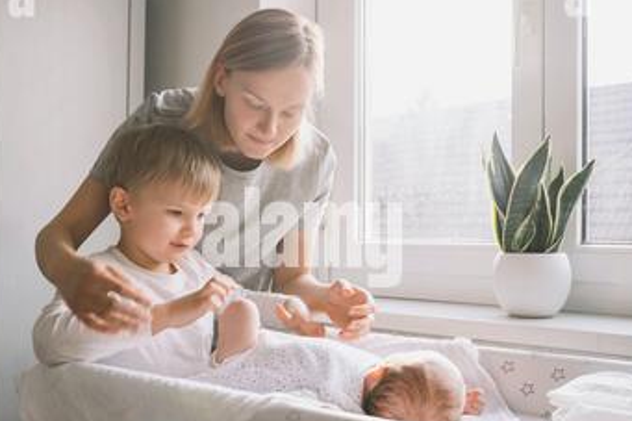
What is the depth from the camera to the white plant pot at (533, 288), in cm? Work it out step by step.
Edges: (493, 283), (572, 283)
Physical size parallel to the image plane ≈ 12.9 cm
Apparent size = 572 − 493 = 79 px
Focal length ≈ 670 px
Depth = focal length × physical size ÷ apparent size = 670 × 12.9 ÷ 79 = 109.4 cm
